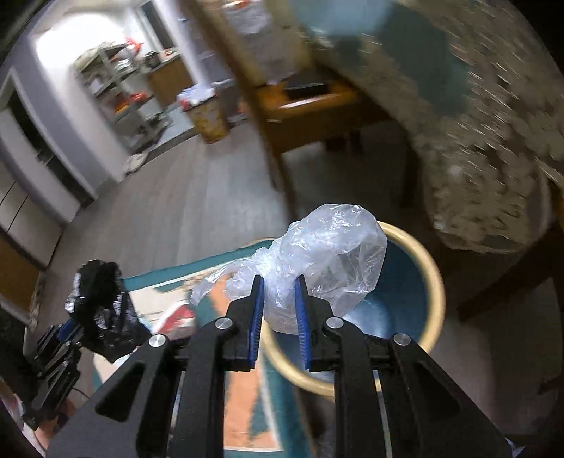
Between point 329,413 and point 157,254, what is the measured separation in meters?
0.86

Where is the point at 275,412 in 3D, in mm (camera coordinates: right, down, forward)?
(-7, 252, 221)

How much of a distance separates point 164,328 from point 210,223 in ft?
1.80

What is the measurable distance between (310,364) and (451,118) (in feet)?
0.76

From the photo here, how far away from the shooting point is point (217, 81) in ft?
3.63

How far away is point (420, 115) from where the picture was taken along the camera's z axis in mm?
196

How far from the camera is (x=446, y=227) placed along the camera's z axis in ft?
0.76

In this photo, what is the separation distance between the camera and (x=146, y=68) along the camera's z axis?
202.2 centimetres

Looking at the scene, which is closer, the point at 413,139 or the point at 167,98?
the point at 413,139

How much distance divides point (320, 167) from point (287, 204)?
425mm

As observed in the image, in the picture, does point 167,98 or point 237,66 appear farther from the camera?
point 167,98

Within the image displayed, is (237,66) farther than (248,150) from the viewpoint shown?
No

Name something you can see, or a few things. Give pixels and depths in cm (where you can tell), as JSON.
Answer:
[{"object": "clear plastic bag", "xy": [335, 253]}, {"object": "yellow-rimmed teal bin", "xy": [430, 282], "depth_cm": 23.9}]

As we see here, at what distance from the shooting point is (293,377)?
8.78 inches

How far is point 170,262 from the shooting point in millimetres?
773

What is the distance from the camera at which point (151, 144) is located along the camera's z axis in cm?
182.0

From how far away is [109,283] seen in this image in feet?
0.52

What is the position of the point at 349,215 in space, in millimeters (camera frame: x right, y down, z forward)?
(43, -10, 130)
